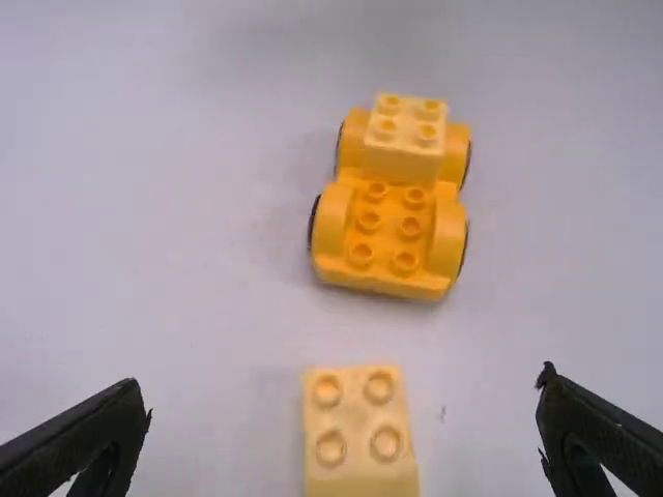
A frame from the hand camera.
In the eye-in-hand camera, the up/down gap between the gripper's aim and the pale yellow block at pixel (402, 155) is 0.04 m up.
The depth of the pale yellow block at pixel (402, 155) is 0.16 m.
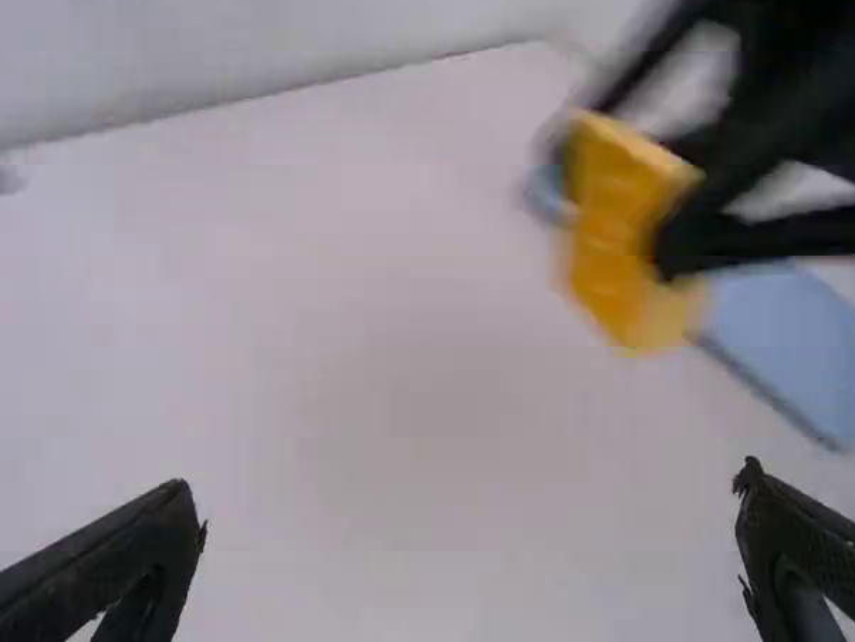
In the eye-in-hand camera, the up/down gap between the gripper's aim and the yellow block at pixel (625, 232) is 0.04 m up.
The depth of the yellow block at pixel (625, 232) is 0.11 m.
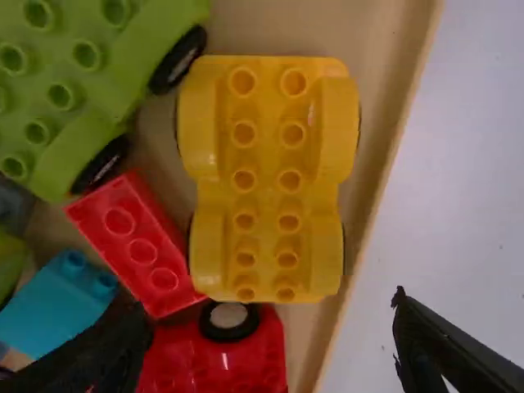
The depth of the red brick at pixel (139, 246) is 0.13 m.
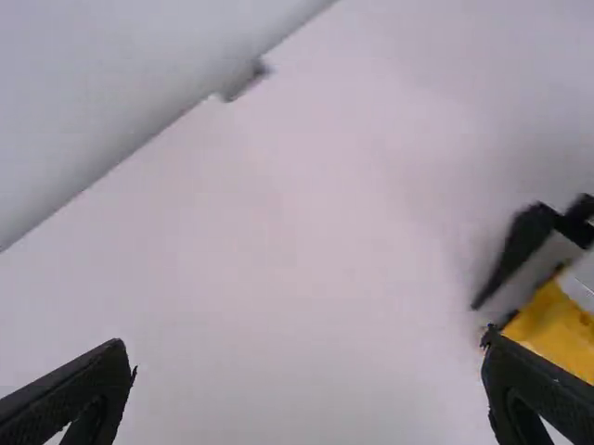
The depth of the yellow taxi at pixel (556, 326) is 0.22 m.
